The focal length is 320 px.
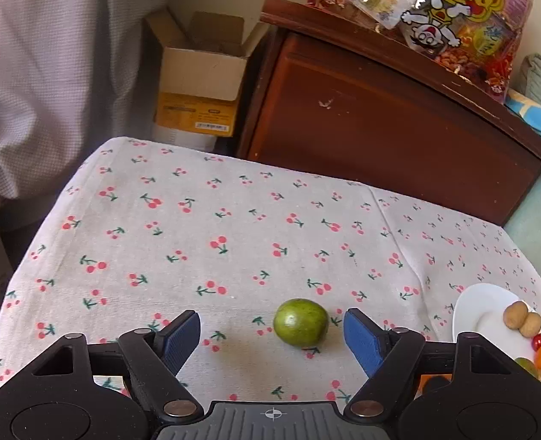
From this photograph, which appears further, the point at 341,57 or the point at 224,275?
the point at 341,57

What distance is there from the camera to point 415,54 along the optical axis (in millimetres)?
277

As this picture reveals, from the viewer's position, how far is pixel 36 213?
41.3cm

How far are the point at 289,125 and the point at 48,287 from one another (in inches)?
11.41

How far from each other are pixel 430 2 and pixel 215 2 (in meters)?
0.455

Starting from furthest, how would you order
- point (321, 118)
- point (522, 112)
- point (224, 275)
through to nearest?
point (522, 112) → point (321, 118) → point (224, 275)

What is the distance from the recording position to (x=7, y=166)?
0.912ft

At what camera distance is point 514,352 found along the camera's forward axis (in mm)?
219

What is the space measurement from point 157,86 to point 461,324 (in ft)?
1.669

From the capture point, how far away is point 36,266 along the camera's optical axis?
162 millimetres

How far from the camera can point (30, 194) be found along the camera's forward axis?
0.320m

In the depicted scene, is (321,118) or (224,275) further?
(321,118)

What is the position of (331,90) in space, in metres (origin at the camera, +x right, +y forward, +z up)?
(0.066, 0.324, 0.142)

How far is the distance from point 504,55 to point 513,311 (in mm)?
428

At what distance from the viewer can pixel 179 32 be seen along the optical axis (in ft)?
1.902

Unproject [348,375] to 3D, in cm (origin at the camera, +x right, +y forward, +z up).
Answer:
(4.8, 17.6, -9.5)

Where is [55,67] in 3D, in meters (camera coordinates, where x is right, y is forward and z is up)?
(-0.271, 0.302, 0.197)

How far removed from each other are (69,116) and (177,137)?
0.187 meters

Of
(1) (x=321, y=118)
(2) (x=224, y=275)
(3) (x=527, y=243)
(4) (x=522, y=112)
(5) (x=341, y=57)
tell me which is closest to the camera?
(2) (x=224, y=275)

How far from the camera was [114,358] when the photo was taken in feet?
0.264

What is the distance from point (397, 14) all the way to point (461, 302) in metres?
0.428

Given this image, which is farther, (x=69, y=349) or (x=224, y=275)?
(x=224, y=275)

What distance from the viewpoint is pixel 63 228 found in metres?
0.190
